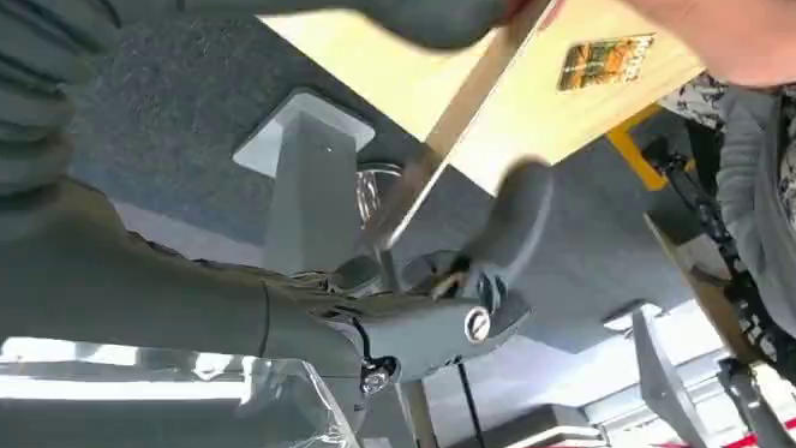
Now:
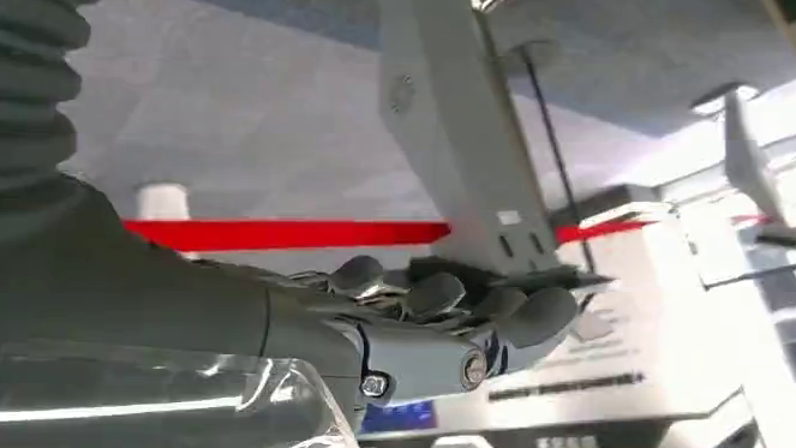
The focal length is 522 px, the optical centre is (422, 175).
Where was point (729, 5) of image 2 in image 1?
[617, 226]
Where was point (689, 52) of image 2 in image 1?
[589, 268]
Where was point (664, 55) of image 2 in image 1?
[566, 270]
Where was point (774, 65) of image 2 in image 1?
[670, 284]
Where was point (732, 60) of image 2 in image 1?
[632, 278]
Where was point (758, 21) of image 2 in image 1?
[645, 242]
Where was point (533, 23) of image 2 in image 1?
[436, 234]
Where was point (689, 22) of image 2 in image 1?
[584, 240]
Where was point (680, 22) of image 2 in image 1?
[575, 239]
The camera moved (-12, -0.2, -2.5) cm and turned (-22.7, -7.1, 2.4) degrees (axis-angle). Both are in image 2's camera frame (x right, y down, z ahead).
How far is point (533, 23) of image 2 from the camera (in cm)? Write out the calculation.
Match in image 1: (436, 234)
Lens distortion: small
Without the rotation = (436, 234) rotated by (22.7, 7.1, -2.4) degrees = (502, 20)
Disparity in x = 502 - 533 = -31 px
Pixels from centre = 502 - 422 = 80 px
Depth = (focal length * move right - pixels from centre * move ahead) / disparity = (522 * (-12) - 80 * (-2.5)) / (-31) = (-6264 - (-200)) / (-31) = -6064 / (-31) = 195.6 cm
